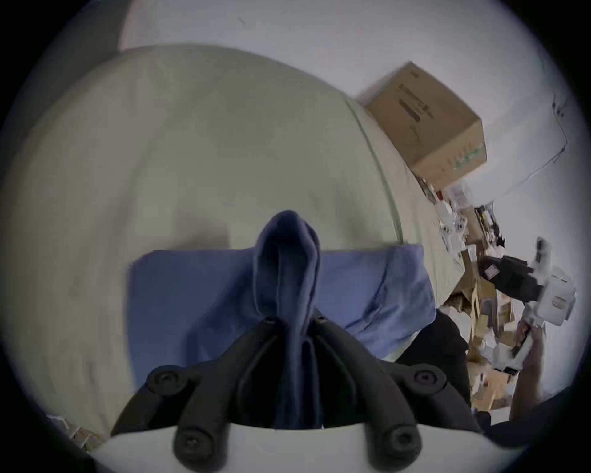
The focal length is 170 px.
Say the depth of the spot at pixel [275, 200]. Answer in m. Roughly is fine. approx. 0.22 metres
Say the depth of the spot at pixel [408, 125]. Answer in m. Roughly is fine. approx. 0.68 metres
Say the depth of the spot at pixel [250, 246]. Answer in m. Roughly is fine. approx. 0.18 metres
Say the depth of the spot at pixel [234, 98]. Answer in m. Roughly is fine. approx. 0.26 metres
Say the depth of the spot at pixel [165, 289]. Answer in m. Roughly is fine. approx. 0.12 metres
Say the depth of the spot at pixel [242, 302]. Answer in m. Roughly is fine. approx. 0.15 metres
